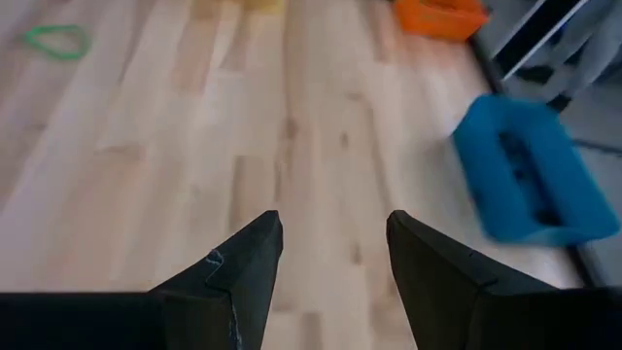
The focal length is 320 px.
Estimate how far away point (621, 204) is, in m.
1.82
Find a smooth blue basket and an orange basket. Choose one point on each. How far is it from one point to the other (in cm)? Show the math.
Smooth blue basket: at (542, 207), depth ≈ 40.8 cm
Orange basket: at (439, 18), depth ≈ 54.0 cm
Gap in the image plane ≈ 31.9 cm
Depth gap = 54.0 − 40.8 = 13.2 cm
Straight-line distance = √(gap in the image plane² + depth gap²) = √(31.9² + 13.2²) = 34.5 cm
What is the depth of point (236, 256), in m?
0.07
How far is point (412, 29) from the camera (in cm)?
55.8
